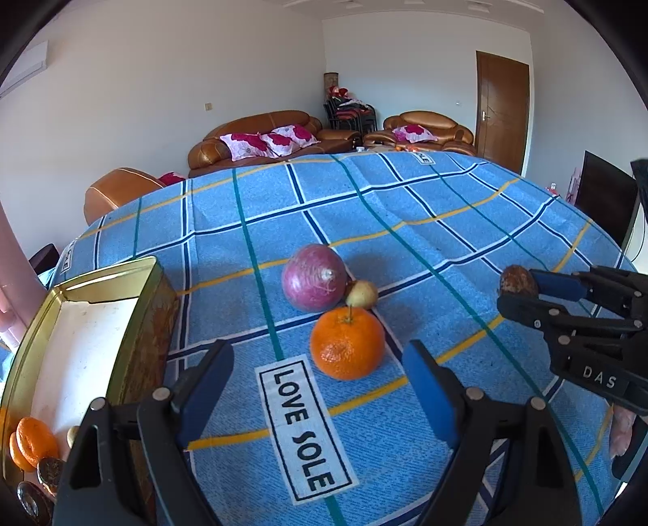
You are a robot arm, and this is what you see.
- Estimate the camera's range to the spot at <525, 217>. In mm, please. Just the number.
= 259
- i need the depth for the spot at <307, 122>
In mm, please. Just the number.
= 2909
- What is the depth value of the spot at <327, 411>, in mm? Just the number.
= 131
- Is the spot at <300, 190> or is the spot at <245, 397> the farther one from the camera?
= spot at <300, 190>
